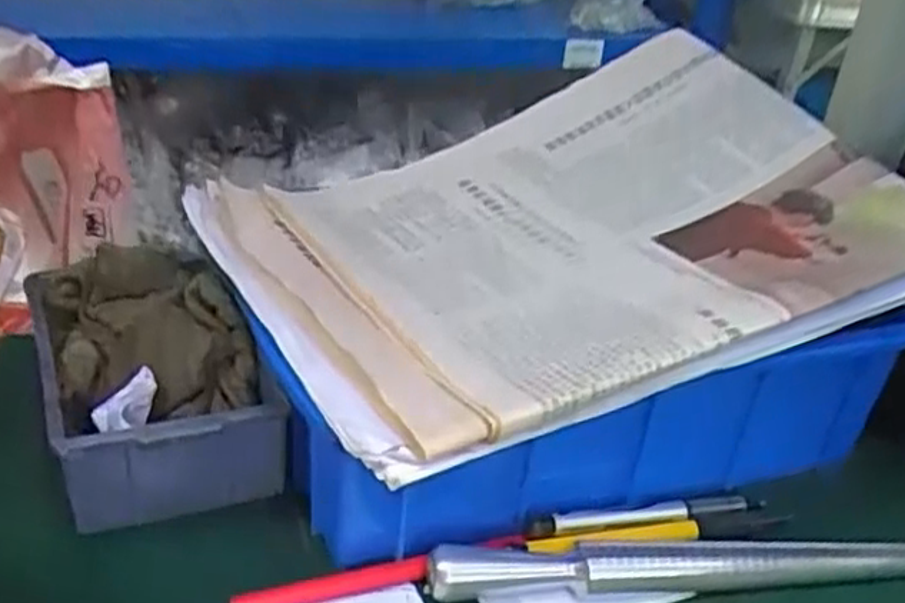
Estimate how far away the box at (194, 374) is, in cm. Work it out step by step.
Edge pixels: (126, 245), (183, 516)
True span ~ 12.8 cm
Span in the image = sqrt((183 - 126)**2 + (516 - 245)**2) = 277 px
Focal length ~ 920 px
Distance from the camera = focal length * true span / span in the image = 920 * 12.8 / 277 = 42.5 cm
